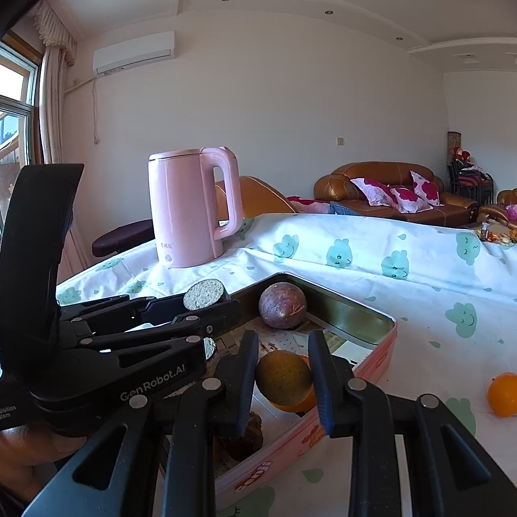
Query: The left gripper takes the pink kettle at [188, 234] and the right gripper takes the dark brown fruit at [283, 302], both held across their width. Which gripper is closed further, left arm or right arm?
Result: right arm
Query: Pushing the dark brown fruit at [283, 302] over toward the pink kettle at [188, 234]: right or left, camera view?
Result: left
Query: Two boxes are each made to snugly fit one item, the brownish-yellow round fruit at [283, 378] or the pink kettle at [188, 234]. Which box is made for the brownish-yellow round fruit at [283, 378], the bigger box or the smaller box?
Result: the smaller box
Query: Which would take fewer copies to span the length of a table: the dark brown fruit at [283, 302] or the brownish-yellow round fruit at [283, 378]?
Result: the dark brown fruit
Query: Would moving the brownish-yellow round fruit at [283, 378] rightward in the camera view bring it horizontally closer to the pink kettle at [188, 234]?
Result: no
Query: If the gripper always grabs whichever remaining object is closest to the camera, would it grab the brownish-yellow round fruit at [283, 378] later than the dark brown fruit at [283, 302]?
Result: no
